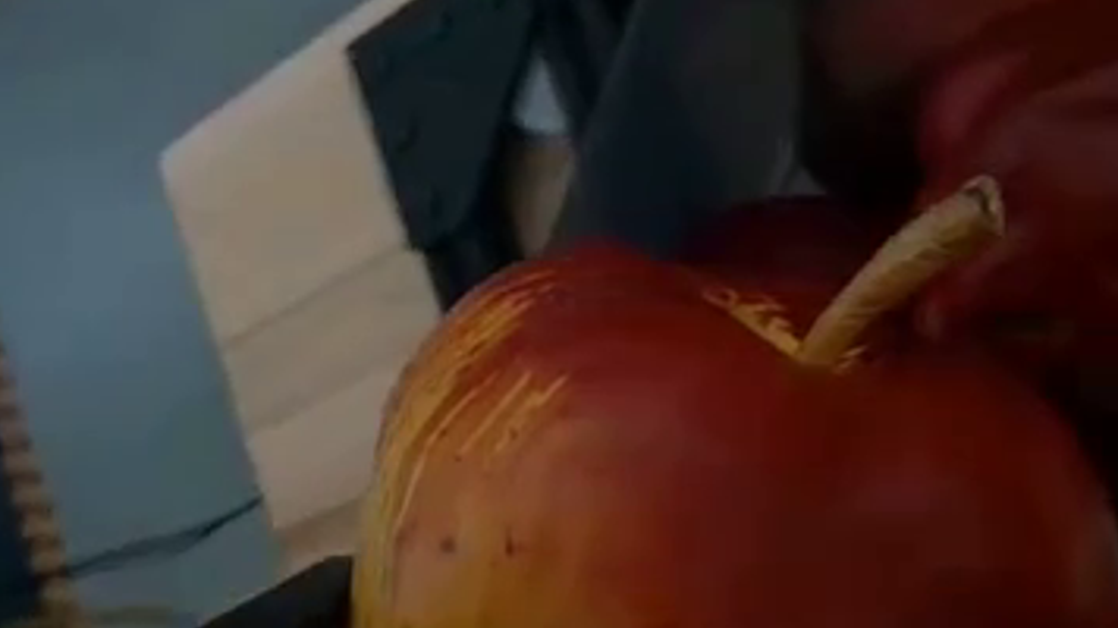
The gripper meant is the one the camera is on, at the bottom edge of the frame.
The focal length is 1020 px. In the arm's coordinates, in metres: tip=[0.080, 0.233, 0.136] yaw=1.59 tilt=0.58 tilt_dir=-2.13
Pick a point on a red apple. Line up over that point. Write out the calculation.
Red apple: pixel (717, 582)
Where the gripper would land: (726, 612)
Offset right in the image ≈ 0.013 m
Offset up in the image ≈ 0.010 m
Image right, in the arm's axes = (cos(yaw), sin(yaw)) = (cos(1.59), sin(1.59)) = (-0.019, 1.000)
Image up, in the arm's axes = (-sin(yaw), cos(yaw)) = (-1.000, -0.019)
Move = offset right · image right + offset up · image up = 0.013 · (-0.019, 1.000) + 0.010 · (-1.000, -0.019) = (-0.010, 0.013) m
New position = tip + move = (0.080, 0.233) + (-0.010, 0.013) = (0.070, 0.246) m
Length of the move = √((-0.010)² + 0.013²) = 0.016 m
Lined up to begin with (within 0.02 m)? 0.016 < 0.02, so yes
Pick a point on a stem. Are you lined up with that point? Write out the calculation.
Stem: pixel (906, 268)
Where the gripper would land: (726, 612)
Offset right in the image ≈ 0.023 m
Offset up in the image ≈ 0.034 m
Image right, in the arm's axes = (cos(yaw), sin(yaw)) = (cos(1.59), sin(1.59)) = (-0.019, 1.000)
Image up, in the arm's axes = (-sin(yaw), cos(yaw)) = (-1.000, -0.019)
Move = offset right · image right + offset up · image up = 0.023 · (-0.019, 1.000) + 0.034 · (-1.000, -0.019) = (-0.034, 0.022) m
New position = tip + move = (0.080, 0.233) + (-0.034, 0.022) = (0.046, 0.255) m
Length of the move = √((-0.034)² + 0.022²) = 0.040 m
Lined up (within 0.02 m)? 0.040 ≥ 0.02, so no
